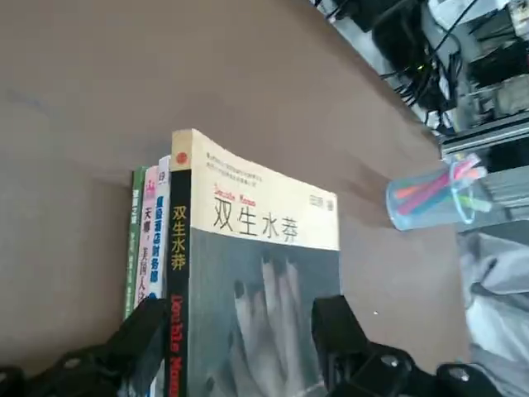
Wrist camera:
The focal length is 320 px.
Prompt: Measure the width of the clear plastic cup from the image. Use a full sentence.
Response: From the image, the width of the clear plastic cup is estimated at 3.0 inches.

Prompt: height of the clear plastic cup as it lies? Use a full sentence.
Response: The clear plastic cup rises 4.0 inches from the tabletop.

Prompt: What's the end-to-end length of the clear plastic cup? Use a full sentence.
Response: The estimate for the length of the clear plastic cup is 5.1 inches.

